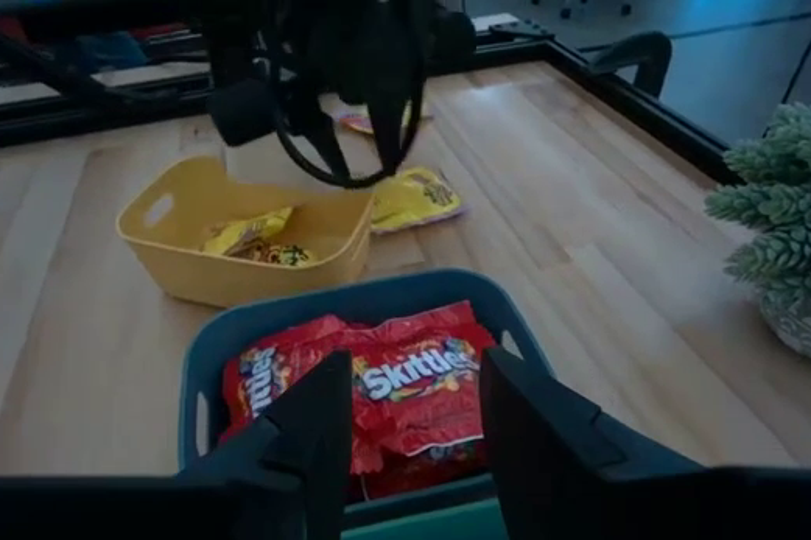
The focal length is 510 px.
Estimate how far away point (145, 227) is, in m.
0.338
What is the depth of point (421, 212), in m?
0.385
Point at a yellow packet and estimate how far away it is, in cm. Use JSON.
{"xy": [235, 234], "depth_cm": 33.4}
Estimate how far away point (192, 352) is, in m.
0.233
